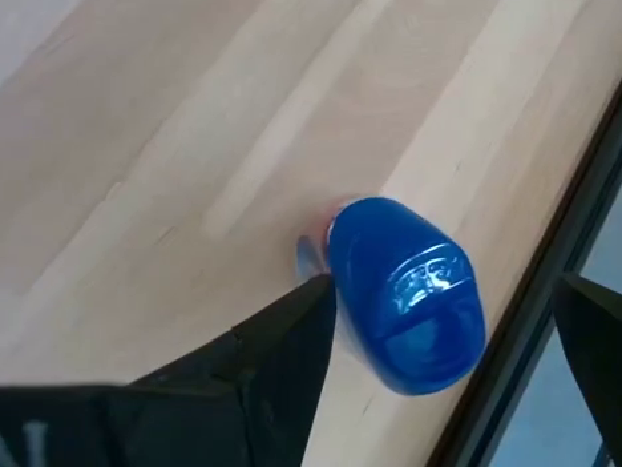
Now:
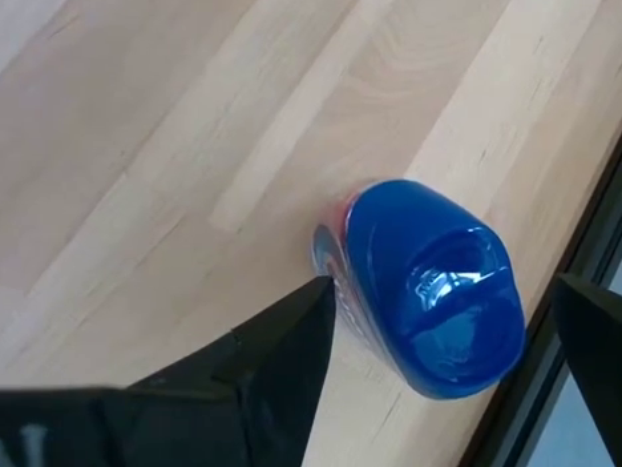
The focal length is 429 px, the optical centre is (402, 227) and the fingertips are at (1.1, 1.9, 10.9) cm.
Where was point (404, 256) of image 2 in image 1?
[381, 267]
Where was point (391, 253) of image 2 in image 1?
[369, 264]
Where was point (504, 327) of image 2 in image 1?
[469, 330]
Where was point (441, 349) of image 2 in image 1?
[413, 350]
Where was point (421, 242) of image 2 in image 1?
[397, 255]
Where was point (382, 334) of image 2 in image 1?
[358, 337]
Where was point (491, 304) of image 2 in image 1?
[458, 309]
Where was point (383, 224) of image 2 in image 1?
[362, 238]
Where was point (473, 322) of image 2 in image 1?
[442, 326]
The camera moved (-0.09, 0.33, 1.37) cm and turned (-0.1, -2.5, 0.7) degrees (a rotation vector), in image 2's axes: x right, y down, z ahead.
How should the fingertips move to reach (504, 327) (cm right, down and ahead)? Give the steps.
Match in image 1: (469, 330)
Lens distortion: small
Corrected for the turn = (469, 330) rotated by (0.1, 2.5, -0.7) degrees = (490, 329)
Parallax in x = 490 - 504 = -14 px
Pixels from centre = 490 - 402 = 88 px
Depth = (focal length × move right - pixels from centre × move ahead) / parallax = (429 × (-0.09) - 88 × 1.37) / (-14) = (-38.61 - 120.56) / (-14) = -159.17 / (-14) = 11.4 cm
Right of the camera = (x - centre x) × depth / focal length = (504 - 402) × 11.4 / 429 = 2.7 cm
Down from the camera = (y - centre y) × depth / focal length = (327 - 227) × 11.4 / 429 = 2.7 cm
Offset = (right, down, depth) - fingertips = (2.7, 2.7, 11.4) - (1.1, 1.9, 10.9) = (1.6, 0.8, 0.5) cm
Between the fingers? yes
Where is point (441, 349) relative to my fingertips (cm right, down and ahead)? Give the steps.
Match in image 1: (413, 350)
Lens distortion: small
Corrected for the turn = (413, 350) rotated by (0.1, 2.5, -0.7) degrees = (433, 349)
Parallax in x = 433 - 441 = -8 px, too small to triangulate
Depth by eye ≈ 10.8 cm
Right of the camera = (x - centre x) × depth / focal length = (441 - 402) × 10.8 / 429 = 1.0 cm
Down from the camera = (y - centre y) × depth / focal length = (349 - 227) × 10.8 / 429 = 3.1 cm
Offset = (right, down, depth) - fingertips = (1.0, 3.1, 10.8) - (1.1, 1.9, 10.9) = (-0.1, 1.2, -0.1) cm
Between the fingers? maybe
